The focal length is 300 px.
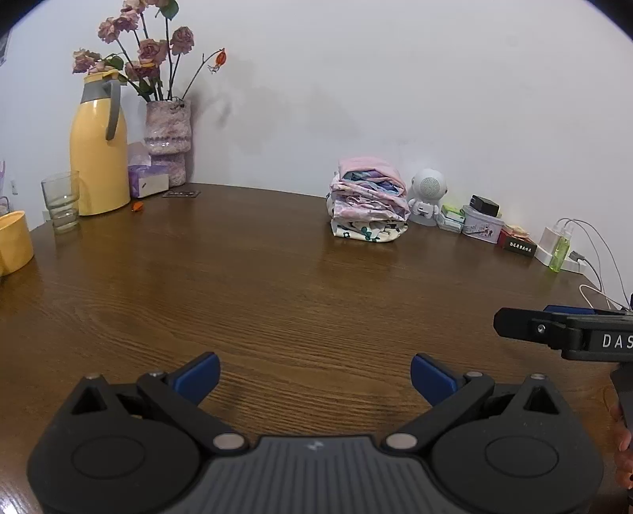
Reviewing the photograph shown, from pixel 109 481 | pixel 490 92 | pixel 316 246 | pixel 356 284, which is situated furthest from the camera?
pixel 490 92

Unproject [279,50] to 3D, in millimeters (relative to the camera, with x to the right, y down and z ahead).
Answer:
(-93, -591, 556)

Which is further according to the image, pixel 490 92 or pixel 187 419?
pixel 490 92

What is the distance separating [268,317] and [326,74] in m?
0.621

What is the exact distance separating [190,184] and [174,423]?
790 millimetres

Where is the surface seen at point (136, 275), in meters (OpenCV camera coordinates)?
(-0.226, -0.014, 0.320)

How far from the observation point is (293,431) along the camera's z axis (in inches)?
7.28

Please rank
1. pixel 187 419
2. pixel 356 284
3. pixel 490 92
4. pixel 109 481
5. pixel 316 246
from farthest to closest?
pixel 490 92, pixel 316 246, pixel 356 284, pixel 187 419, pixel 109 481

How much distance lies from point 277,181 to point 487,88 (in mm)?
608

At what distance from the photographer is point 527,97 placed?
0.486m

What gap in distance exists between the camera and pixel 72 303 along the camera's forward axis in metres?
0.253

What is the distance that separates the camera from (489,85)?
0.504 metres

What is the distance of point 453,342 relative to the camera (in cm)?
29.1

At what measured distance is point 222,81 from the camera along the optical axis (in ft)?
2.013

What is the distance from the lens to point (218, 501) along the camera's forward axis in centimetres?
4.1

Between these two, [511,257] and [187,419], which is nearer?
[187,419]

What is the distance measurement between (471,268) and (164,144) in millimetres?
747

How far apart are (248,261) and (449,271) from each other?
12.29 inches

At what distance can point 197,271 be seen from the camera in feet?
1.135

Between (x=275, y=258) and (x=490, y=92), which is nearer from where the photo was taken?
(x=275, y=258)

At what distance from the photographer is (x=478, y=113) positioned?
21.69 inches

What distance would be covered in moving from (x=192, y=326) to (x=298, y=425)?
5.53 inches

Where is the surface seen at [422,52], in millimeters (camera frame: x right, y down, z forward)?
(255, -562, 504)
